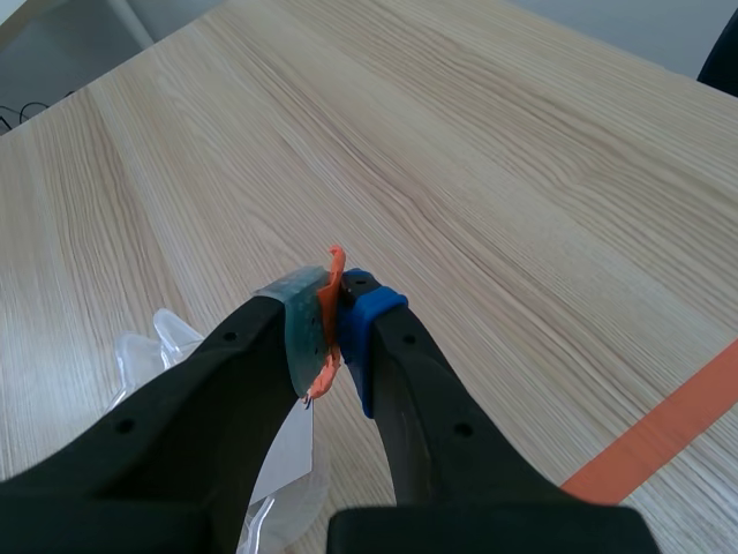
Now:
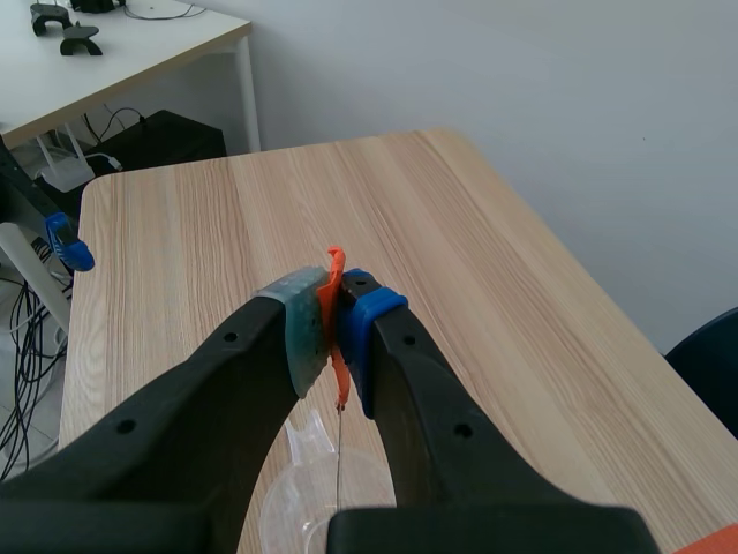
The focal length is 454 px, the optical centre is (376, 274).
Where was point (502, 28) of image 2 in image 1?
out of view
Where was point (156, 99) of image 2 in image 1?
[57, 83]
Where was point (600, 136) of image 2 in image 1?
out of view
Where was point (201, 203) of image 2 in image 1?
[64, 146]
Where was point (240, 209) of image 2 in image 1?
[107, 133]
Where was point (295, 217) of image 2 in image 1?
[170, 115]
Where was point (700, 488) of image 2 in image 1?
out of view
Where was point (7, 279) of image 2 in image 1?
hidden
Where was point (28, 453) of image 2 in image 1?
hidden
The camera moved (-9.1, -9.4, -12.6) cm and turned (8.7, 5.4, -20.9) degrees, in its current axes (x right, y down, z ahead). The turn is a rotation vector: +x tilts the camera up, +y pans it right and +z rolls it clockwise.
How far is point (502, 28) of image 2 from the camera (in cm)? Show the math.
Match in image 1: out of view, so can't triangulate
Estimated depth ≈ 78.2 cm
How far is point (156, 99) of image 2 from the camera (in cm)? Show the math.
Match in image 1: (57, 83)
Lens distortion: small
With the camera's turn undone = (57, 83) rotated by (-8.7, -5.4, 20.9) degrees = (94, 44)
Shift in x = 94 − 156 = -62 px
Pixels from centre = 94 − 376 = -282 px
Depth = (focal length × move right − pixels from centre × move ahead) ÷ shift = (454 × (-9.1) − (-282) × (-12.6)) ÷ (-62) = (-4131.4 − 3553.2) ÷ (-62) = -7684.6 ÷ (-62) = 123.9 cm
